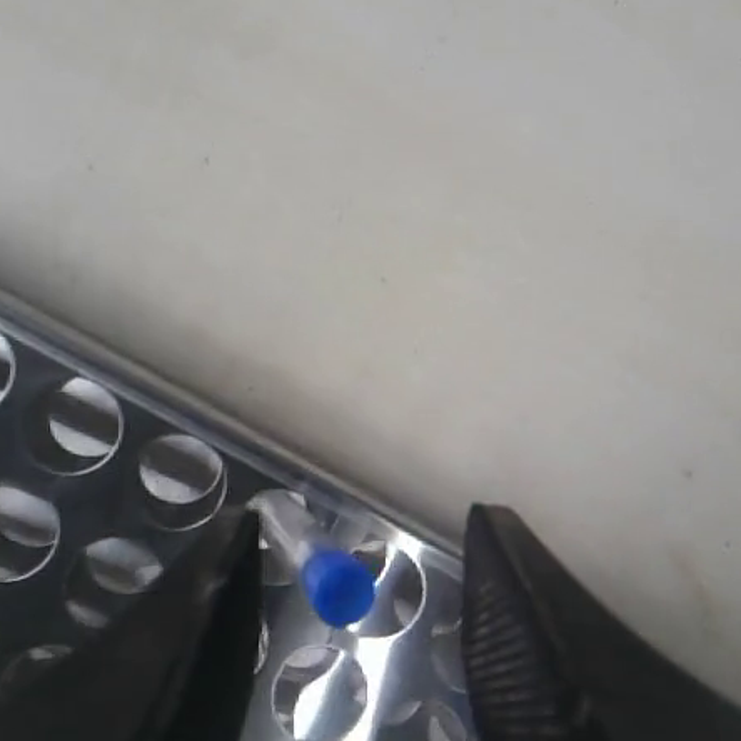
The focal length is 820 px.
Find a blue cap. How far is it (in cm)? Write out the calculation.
Pixel: (341, 588)
Edges: (310, 559), (365, 614)
Size in pixels = √((365 - 310)² + (614 - 559)²) = 78 px
Real size ≈ 1.5 cm
Distance from the camera = focal length · real size / size in pixels = 820 · 1.5 / 78 = 15.8 cm
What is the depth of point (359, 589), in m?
0.151
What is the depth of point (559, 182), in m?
0.290
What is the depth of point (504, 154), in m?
0.287
